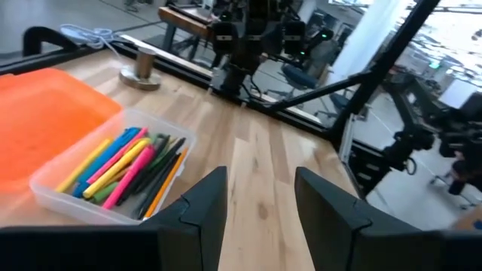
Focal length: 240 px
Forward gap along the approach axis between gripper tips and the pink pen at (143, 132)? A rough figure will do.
287 mm
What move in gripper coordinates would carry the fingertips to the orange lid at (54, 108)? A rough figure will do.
left by 308 mm, down by 32 mm and forward by 275 mm
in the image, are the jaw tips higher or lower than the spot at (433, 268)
higher
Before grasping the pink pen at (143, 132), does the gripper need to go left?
yes
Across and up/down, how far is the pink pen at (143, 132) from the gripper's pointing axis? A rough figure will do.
left by 176 mm and down by 74 mm
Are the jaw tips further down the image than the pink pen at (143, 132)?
yes
